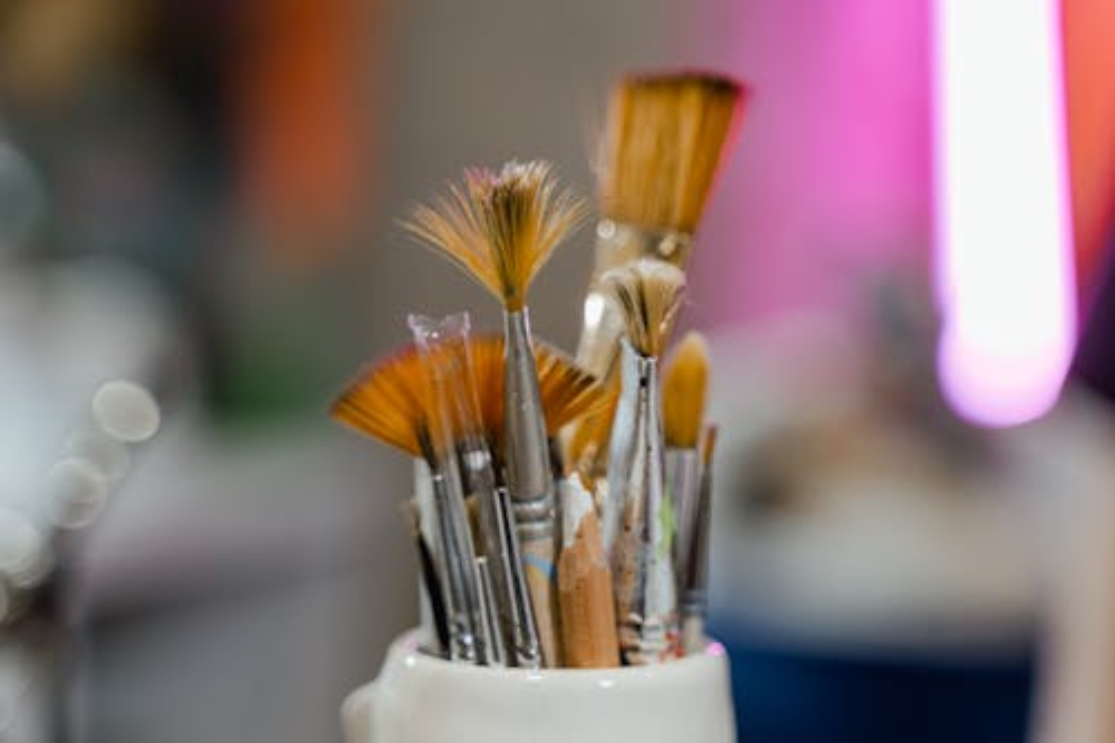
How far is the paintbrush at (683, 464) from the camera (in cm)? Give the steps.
Edges: (686, 333), (685, 594)
Real span across the view ≈ 5.7 cm
Span in the image = √((686 - 685)² + (594 - 333)²) = 261 px
Focal length ≈ 2670 px
Distance = focal length × real span / span in the image = 2670 × 5.7 / 261 = 58.3 cm
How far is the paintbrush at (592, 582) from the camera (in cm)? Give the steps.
Edges: (573, 473), (592, 668)
Real span across the view ≈ 4.1 cm
Span in the image = √((592 - 573)² + (668 - 473)²) = 196 px
Distance = focal length × real span / span in the image = 2670 × 4.1 / 196 = 55.9 cm
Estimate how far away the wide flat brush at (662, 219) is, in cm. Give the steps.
Edges: (689, 71), (589, 372)
Real span across the view ≈ 7.1 cm
Span in the image = √((689 - 589)² + (372 - 71)²) = 317 px
Distance = focal length × real span / span in the image = 2670 × 7.1 / 317 = 59.8 cm
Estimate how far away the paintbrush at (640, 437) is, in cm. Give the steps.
Edges: (643, 258), (643, 664)
Real span across the view ≈ 8.6 cm
Span in the image = 664 - 258 = 406 px
Distance = focal length × real span / span in the image = 2670 × 8.6 / 406 = 56.6 cm
